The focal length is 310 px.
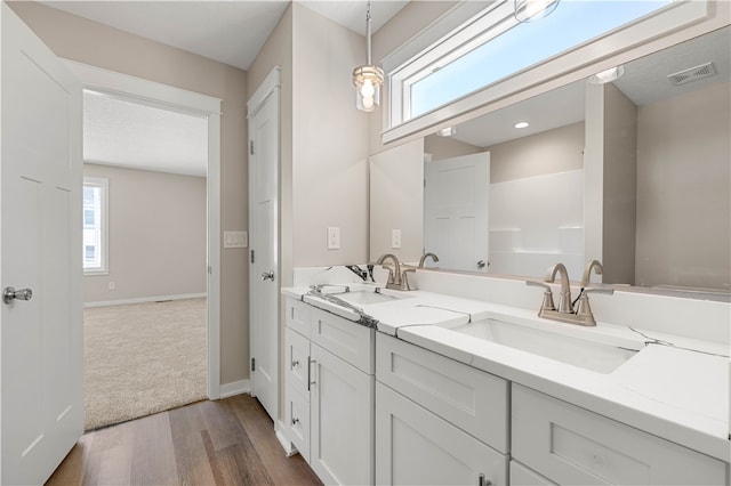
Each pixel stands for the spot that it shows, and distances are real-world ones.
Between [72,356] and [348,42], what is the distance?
2.39m

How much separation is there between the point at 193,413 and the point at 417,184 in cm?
209

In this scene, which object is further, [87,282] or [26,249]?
[87,282]

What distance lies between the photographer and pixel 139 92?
80.6 inches

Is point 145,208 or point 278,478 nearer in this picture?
point 278,478

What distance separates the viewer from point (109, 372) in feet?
8.80

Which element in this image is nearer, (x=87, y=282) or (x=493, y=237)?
(x=493, y=237)

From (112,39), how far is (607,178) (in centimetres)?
278

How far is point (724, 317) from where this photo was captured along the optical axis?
79 cm

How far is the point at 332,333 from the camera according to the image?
1281mm

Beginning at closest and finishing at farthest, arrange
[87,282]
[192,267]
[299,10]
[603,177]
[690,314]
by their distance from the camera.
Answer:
[690,314]
[603,177]
[299,10]
[87,282]
[192,267]

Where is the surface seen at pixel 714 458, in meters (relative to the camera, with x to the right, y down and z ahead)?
(0.48, 0.30, 0.43)

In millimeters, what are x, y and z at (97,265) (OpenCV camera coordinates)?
(-4588, 382, 5395)

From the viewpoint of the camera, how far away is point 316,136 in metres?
1.82

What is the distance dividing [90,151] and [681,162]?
20.4 feet

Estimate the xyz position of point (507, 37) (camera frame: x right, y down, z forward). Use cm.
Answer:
(64, -93, 142)

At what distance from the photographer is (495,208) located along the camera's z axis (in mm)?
1382

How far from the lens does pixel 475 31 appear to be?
1.55m

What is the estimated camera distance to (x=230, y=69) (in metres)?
2.41

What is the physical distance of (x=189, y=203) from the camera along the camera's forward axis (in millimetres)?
6234

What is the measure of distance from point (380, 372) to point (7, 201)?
156 centimetres

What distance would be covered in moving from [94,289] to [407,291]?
6049mm

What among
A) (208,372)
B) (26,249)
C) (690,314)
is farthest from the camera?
(208,372)
